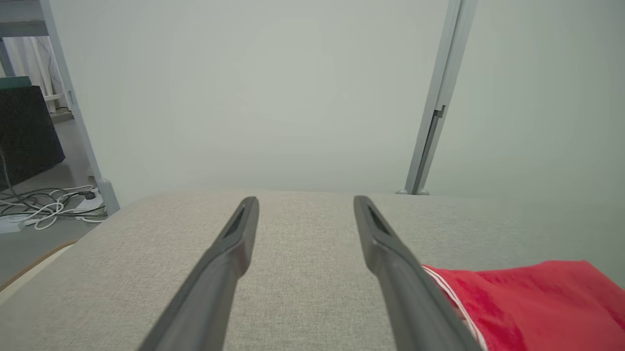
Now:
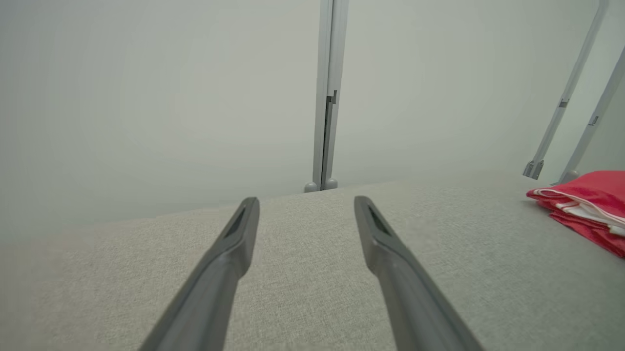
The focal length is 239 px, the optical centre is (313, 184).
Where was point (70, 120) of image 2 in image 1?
[230, 113]
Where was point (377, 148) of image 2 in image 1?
[477, 166]
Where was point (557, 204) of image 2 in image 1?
out of view
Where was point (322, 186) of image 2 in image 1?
[413, 195]
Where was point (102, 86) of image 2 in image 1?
[256, 89]
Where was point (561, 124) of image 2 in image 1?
out of view
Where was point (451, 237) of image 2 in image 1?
[557, 253]
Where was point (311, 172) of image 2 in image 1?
[404, 180]
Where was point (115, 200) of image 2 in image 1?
[245, 177]
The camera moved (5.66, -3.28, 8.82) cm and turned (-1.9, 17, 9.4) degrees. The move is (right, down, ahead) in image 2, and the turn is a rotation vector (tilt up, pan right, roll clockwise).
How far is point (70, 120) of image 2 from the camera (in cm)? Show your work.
Same point in image 1: (230, 113)
Lens distortion: too large to triangulate
Estimated depth ≈ 46.3 cm
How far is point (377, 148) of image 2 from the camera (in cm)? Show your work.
Same point in image 1: (477, 166)
Lens distortion: small
With the camera's turn undone = (477, 166) rotated by (1.9, -17, -9.4) degrees = (384, 143)
Disparity in x = 384 - 377 = 7 px, too small to triangulate
Estimated depth ≈ 76.7 cm
